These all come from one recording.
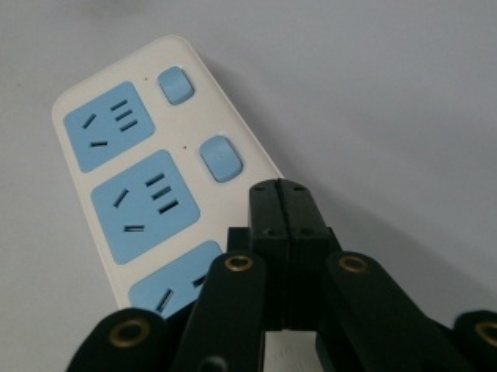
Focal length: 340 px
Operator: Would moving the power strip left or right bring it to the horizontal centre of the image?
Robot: right
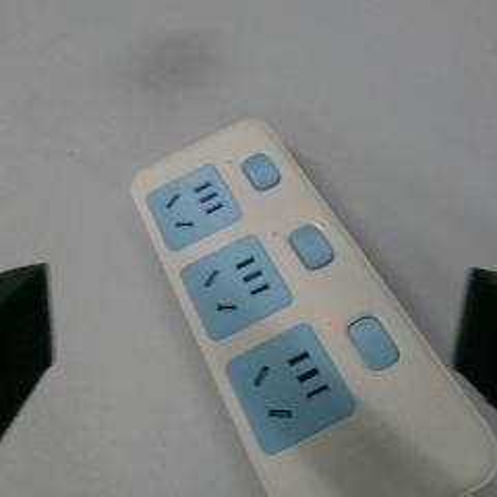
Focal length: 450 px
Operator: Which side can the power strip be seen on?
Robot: right
